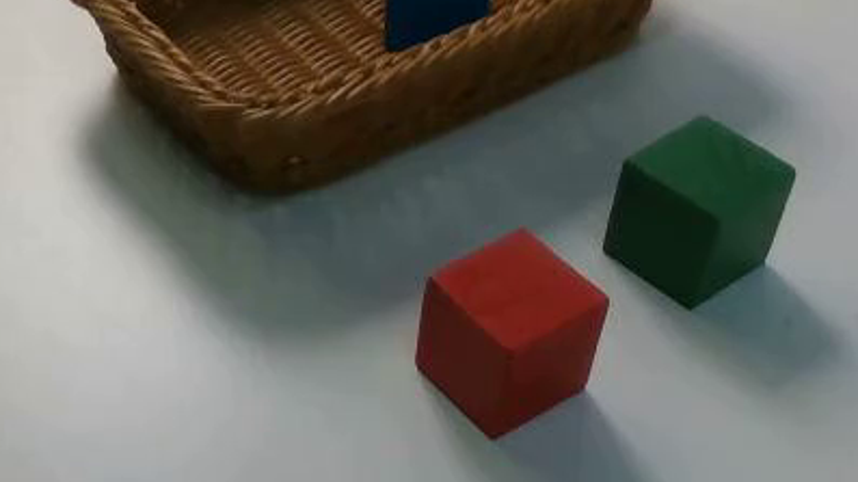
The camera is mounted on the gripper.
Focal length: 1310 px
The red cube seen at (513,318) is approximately 0.074 m in width.
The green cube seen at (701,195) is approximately 0.073 m in width.
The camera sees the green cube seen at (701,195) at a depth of 0.532 m.
